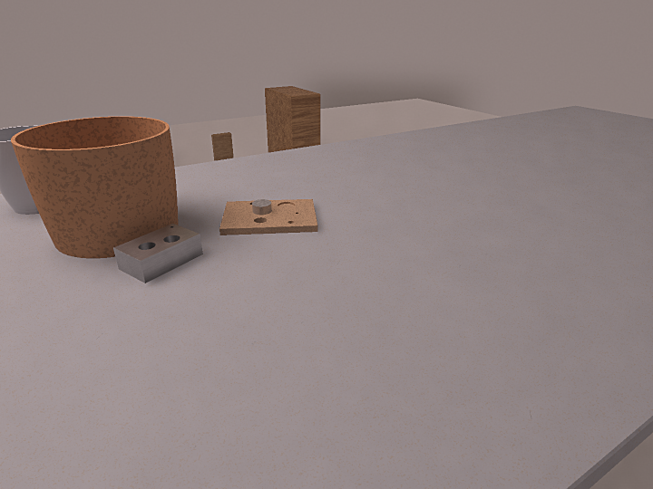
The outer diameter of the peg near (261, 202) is 2.9 cm.
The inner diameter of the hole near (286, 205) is 2.7 cm.
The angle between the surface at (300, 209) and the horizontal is 0°.
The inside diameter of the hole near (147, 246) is 2.0 cm.
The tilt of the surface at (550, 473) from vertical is 90°.
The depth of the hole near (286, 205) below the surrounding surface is 0.3 cm.
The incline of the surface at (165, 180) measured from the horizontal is 87°.
